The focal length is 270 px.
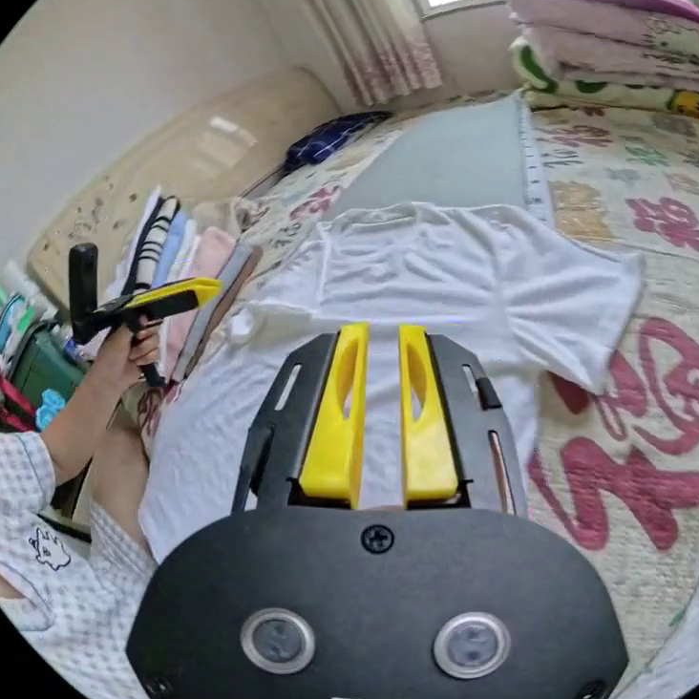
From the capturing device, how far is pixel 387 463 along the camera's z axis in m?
0.244

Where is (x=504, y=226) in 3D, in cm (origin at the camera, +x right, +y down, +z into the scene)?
(23.5, -18.7, 34.0)

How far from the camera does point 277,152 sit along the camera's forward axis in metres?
1.427

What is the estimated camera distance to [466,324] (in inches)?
11.15

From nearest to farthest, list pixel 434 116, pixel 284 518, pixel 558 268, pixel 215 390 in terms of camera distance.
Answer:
1. pixel 284 518
2. pixel 558 268
3. pixel 215 390
4. pixel 434 116

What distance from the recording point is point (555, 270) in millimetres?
268

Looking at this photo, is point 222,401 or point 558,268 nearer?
point 558,268

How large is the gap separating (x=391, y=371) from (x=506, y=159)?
56.8 centimetres

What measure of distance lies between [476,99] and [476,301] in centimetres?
161.6

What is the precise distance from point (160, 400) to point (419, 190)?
77.9 centimetres

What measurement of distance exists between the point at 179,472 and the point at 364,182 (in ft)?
2.713

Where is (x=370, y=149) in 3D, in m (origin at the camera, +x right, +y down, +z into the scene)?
(0.075, -0.864, 0.969)

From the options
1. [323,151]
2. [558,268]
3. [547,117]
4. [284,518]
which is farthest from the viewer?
[323,151]

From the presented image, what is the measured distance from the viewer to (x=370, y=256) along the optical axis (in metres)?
0.436

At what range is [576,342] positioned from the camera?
0.722 feet

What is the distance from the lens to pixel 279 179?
147.1cm

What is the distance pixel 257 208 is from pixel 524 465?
1.283 metres

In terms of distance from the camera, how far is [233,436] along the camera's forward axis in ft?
1.186

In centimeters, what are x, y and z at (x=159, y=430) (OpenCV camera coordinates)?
(-40.2, 17.2, 48.1)

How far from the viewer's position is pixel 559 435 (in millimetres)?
192

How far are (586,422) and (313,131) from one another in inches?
80.54

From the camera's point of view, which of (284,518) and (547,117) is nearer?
(284,518)

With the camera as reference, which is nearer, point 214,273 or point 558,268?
point 558,268
